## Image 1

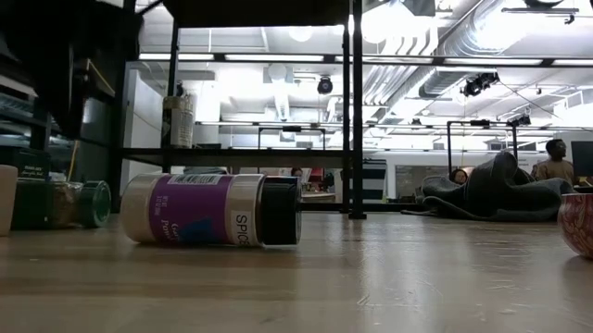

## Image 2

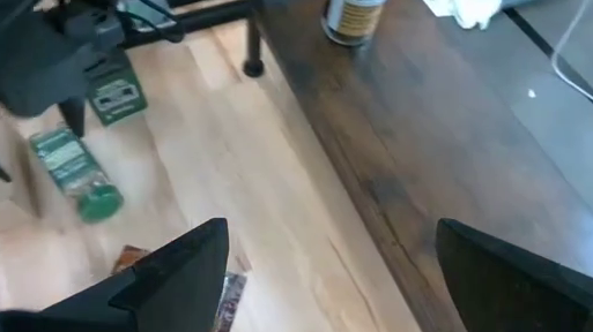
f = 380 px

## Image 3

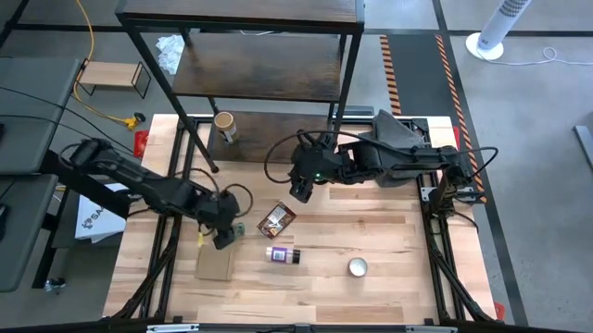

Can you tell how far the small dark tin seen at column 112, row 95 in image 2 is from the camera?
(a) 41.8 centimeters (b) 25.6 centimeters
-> a
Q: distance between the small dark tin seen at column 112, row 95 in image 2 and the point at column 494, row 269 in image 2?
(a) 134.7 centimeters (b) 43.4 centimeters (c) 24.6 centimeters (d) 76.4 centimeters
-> b
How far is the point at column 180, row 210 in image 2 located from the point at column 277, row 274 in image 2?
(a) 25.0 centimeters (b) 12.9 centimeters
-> b
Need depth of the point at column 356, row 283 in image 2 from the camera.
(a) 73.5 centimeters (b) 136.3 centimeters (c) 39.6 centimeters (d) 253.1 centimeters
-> c
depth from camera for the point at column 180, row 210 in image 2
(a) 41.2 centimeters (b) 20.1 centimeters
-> a
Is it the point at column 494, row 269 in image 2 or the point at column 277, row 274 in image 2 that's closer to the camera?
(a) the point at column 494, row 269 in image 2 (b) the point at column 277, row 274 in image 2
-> a
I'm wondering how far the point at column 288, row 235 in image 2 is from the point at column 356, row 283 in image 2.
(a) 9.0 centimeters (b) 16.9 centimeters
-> a
